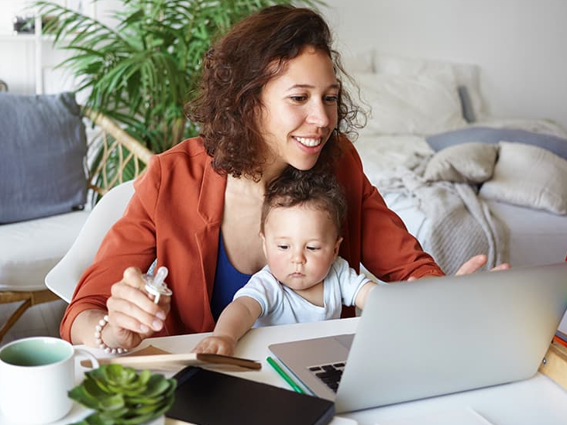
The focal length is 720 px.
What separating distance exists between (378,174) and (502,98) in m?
2.27

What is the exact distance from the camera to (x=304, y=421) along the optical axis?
32.1 inches

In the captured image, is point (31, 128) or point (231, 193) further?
point (31, 128)

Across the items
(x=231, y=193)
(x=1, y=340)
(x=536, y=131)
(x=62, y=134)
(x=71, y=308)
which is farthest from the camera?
(x=536, y=131)

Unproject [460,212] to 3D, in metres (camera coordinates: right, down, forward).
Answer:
(0.68, 0.00, 2.75)

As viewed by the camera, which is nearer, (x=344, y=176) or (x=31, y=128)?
(x=344, y=176)

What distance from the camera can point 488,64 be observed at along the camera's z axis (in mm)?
4814

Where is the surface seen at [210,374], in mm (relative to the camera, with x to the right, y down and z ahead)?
(-92, 204, 906)

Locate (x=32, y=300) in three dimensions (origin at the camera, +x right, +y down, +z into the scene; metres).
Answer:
(-0.83, 0.29, 2.39)

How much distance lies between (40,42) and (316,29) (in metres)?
2.67

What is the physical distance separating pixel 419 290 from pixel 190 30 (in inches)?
102

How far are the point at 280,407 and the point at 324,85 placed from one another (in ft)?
2.18

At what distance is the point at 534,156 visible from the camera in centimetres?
312

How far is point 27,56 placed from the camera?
375 centimetres

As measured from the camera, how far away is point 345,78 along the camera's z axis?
3.46 metres

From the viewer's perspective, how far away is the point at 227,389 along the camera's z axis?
0.87m

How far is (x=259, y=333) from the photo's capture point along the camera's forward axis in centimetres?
113

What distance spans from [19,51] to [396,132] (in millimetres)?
2028

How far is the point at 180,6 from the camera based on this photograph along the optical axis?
3241 millimetres

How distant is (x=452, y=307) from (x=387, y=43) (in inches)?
151

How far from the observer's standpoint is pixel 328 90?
1321mm

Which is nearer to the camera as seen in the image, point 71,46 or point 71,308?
point 71,308

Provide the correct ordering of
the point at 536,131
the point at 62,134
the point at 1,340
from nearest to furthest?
the point at 1,340, the point at 62,134, the point at 536,131
